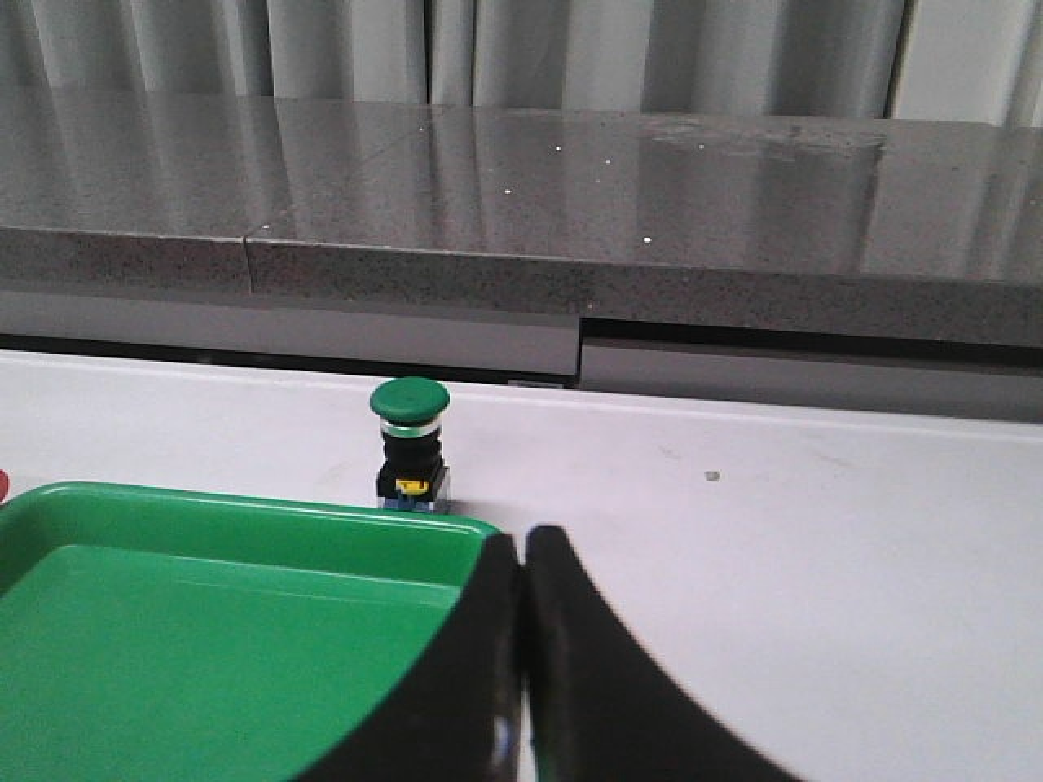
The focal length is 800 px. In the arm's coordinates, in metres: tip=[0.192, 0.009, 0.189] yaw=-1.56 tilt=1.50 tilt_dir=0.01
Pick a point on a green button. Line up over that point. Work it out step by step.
Green button: pixel (408, 399)
Spot straight below the gripper: below the image
Error right in the image ≈ -0.055 m
Error up in the image ≈ 0.253 m
Image right, in the arm's axes = (cos(yaw), sin(yaw)) = (cos(-1.56), sin(-1.56)) = (0.011, -1.000)
Image up, in the arm's axes = (-sin(yaw), cos(yaw)) = (1.000, 0.011)
Move = error right × image right + error up × image up = -0.055 × (0.011, -1.000) + 0.253 × (1.000, 0.011) = (0.252, 0.058) m
New position = tip + move = (0.192, 0.009) + (0.252, 0.058) = (0.444, 0.067) m
Length of the move = √(0.252² + 0.058²) = 0.259 m
Lined up before the move (within 0.02 m)? 0.259 ≥ 0.02, so no
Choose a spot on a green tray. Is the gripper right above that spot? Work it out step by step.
Green tray: pixel (193, 636)
Spot straight below the gripper: below the image
Error right in the image ≈ -0.141 m
Error up in the image ≈ 0.177 m
Image right, in the arm's axes = (cos(yaw), sin(yaw)) = (cos(-1.56), sin(-1.56)) = (0.011, -1.000)
Image up, in the arm's axes = (-sin(yaw), cos(yaw)) = (1.000, 0.011)
Move = error right × image right + error up × image up = -0.141 × (0.011, -1.000) + 0.177 × (1.000, 0.011) = (0.175, 0.143) m
New position = tip + move = (0.192, 0.009) + (0.175, 0.143) = (0.367, 0.152) m
Length of the move = √(0.175² + 0.143²) = 0.226 m
Lined up (within 0.02 m)? 0.226 ≥ 0.02, so no
